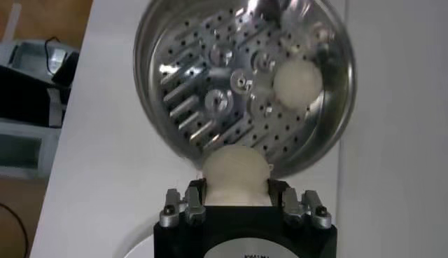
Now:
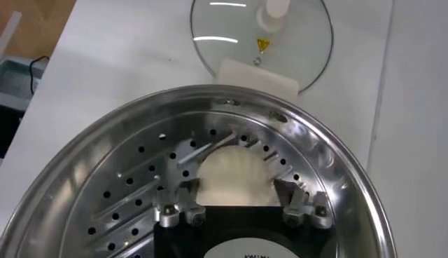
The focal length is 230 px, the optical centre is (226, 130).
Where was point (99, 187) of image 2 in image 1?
[164, 48]
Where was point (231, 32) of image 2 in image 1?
out of view
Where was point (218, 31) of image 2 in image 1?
out of view
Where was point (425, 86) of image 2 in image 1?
out of view
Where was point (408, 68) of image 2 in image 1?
out of view
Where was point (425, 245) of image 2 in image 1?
[392, 114]
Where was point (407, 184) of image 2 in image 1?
[375, 72]
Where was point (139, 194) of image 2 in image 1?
[190, 51]
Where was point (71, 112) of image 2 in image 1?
[115, 38]
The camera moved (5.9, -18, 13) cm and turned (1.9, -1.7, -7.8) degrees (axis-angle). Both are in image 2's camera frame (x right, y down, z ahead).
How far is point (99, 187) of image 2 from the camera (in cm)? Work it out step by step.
Match in image 1: (164, 48)
Lens distortion: small
Corrected for the turn = (164, 48) rotated by (-1.9, 1.7, 7.8) degrees = (183, 50)
Parallax in y = 50 − 187 = -137 px
Pixels from centre = 50 − 130 = -80 px
Depth = (focal length × move down − pixels from centre × move ahead) ÷ parallax = (230 × (-18) − (-80) × 13) ÷ (-137) = (-4140 − (-1040)) ÷ (-137) = -3100 ÷ (-137) = 22.6 cm
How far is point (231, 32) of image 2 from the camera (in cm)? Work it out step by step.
Match in image 1: out of view, so can't triangulate
Depth ≈ 43.4 cm
